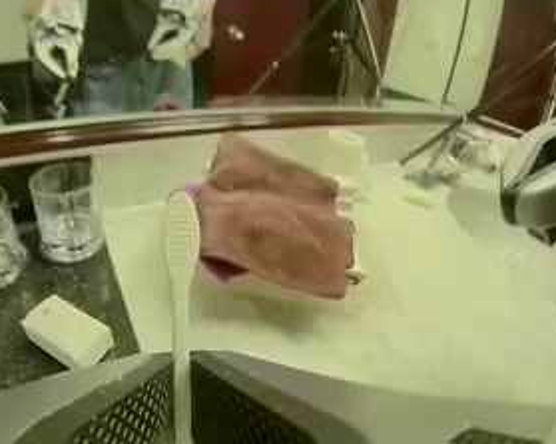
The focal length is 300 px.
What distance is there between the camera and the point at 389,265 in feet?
1.404

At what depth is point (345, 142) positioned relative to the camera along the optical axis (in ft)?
1.684

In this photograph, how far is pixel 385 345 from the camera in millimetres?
311

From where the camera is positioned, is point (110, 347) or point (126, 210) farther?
point (126, 210)

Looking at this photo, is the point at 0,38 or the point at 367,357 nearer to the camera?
the point at 367,357

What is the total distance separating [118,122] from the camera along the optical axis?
1.037 ft

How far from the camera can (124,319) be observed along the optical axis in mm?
252

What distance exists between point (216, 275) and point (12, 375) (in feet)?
0.643

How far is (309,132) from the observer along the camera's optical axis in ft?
1.715

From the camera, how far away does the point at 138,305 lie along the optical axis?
0.269 metres

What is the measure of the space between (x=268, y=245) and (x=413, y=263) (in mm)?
270

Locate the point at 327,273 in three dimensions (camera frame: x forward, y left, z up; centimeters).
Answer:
(28.9, -4.7, -4.8)

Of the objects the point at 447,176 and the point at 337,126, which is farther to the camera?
the point at 447,176

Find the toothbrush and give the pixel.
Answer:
[180, 333]

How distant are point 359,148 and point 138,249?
1.284 feet

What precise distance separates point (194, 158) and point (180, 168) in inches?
0.98

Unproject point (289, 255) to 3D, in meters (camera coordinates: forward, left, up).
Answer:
(0.279, -0.011, -0.031)

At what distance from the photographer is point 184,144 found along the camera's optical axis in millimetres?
388
